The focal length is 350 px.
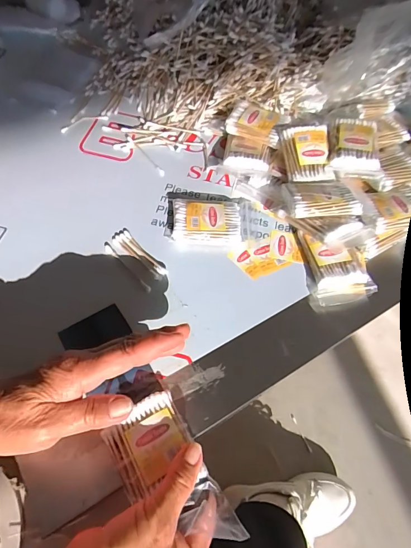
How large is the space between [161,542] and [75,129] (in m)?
0.462

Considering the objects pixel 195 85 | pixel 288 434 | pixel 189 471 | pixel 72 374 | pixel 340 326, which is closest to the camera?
pixel 72 374

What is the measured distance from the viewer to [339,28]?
511 mm

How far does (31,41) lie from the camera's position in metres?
0.563

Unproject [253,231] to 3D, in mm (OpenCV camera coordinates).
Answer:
(56, -50, 410)

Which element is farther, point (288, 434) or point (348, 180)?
point (288, 434)

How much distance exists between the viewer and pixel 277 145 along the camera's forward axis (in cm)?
44.1

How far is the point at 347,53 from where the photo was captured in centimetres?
43.4

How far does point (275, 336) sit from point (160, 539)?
0.633 feet

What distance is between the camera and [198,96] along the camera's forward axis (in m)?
0.493

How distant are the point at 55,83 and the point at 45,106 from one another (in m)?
0.042

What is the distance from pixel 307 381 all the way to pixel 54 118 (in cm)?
68.1

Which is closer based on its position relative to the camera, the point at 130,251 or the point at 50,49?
the point at 130,251

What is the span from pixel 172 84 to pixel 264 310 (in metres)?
0.370

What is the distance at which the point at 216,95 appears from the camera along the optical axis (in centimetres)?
46.9

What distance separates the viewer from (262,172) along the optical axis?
1.398 ft

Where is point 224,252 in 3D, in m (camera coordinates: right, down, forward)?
(0.022, -0.024, 0.390)

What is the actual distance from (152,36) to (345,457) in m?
0.832

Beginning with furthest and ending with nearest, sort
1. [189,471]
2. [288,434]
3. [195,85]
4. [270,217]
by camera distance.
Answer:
[288,434], [195,85], [270,217], [189,471]

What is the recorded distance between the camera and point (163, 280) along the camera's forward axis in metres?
0.363

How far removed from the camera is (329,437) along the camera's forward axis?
72.9 centimetres

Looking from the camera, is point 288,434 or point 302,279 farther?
point 288,434

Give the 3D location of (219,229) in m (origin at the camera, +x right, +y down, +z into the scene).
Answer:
(0.015, -0.049, 0.386)
